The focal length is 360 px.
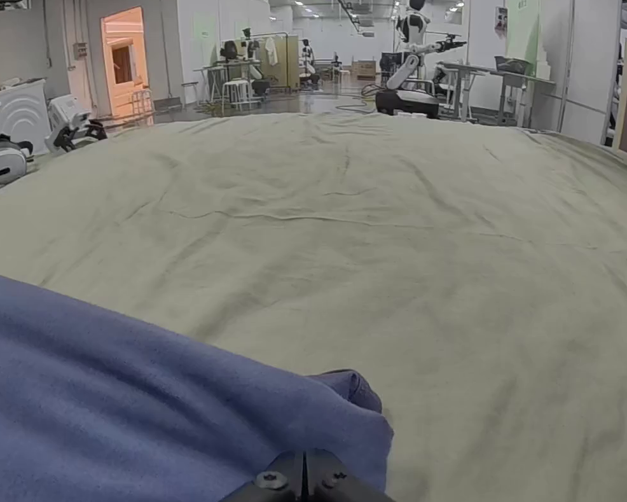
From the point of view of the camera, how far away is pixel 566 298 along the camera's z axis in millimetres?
221

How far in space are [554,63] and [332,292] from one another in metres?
3.937

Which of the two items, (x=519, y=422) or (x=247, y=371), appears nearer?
(x=247, y=371)

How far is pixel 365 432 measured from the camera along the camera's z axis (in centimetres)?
11.4

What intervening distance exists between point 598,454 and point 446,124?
2.980 feet

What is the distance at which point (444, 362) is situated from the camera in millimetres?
175

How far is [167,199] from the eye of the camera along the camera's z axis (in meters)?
0.395

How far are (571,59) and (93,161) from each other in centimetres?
363.1

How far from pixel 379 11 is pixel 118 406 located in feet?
23.812

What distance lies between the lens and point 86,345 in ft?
0.380

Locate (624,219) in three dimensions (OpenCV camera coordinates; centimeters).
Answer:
(41.0, -5.7, 36.5)

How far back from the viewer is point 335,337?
0.193 meters

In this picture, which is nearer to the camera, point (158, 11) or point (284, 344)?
point (284, 344)

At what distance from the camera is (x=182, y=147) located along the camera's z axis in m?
0.662

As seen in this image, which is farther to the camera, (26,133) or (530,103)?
(530,103)

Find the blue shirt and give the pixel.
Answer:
(72, 424)

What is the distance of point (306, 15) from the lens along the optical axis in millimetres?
5946

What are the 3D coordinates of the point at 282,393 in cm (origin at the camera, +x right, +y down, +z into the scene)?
(-1.0, 4.6, 11.2)
